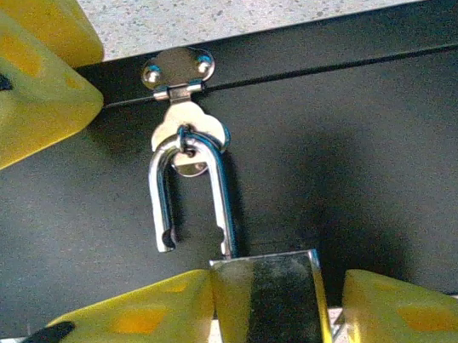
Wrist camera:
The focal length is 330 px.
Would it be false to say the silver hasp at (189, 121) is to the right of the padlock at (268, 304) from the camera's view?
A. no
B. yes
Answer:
B
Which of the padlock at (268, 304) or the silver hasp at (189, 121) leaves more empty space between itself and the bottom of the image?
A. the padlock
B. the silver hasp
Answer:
B
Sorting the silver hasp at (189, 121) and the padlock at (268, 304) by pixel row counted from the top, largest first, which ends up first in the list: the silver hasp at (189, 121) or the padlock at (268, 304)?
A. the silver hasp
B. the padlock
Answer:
B
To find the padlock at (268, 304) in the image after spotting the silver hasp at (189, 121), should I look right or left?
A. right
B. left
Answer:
A
